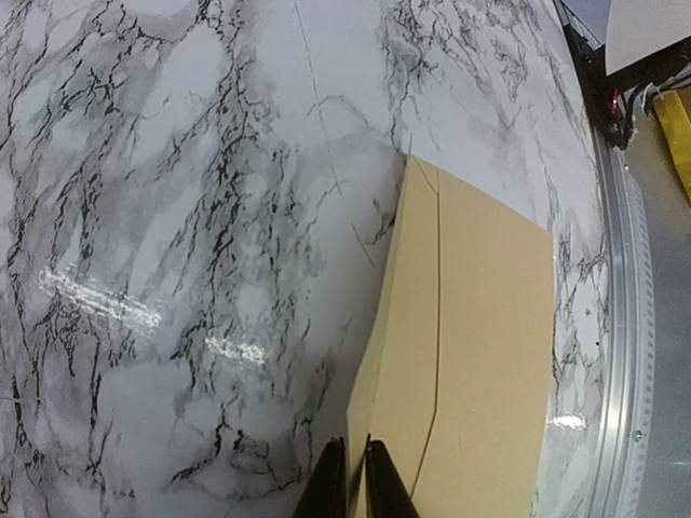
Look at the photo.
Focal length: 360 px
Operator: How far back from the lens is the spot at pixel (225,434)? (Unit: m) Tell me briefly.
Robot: Its depth is about 0.103m.
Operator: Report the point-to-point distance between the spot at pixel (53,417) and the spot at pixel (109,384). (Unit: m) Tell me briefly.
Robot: It's about 0.023m.
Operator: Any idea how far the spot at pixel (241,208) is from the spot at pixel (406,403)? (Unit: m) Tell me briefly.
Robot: Somewhere around 0.095m.
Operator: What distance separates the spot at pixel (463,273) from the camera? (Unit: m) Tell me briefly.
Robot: I'd estimate 0.159m.
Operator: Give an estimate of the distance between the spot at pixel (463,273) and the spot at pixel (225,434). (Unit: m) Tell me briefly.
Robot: They're about 0.118m apart.
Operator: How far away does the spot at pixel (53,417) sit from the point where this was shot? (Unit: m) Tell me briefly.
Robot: About 0.079m.
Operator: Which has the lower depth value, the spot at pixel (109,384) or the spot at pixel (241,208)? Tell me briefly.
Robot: The spot at pixel (109,384), it seems.
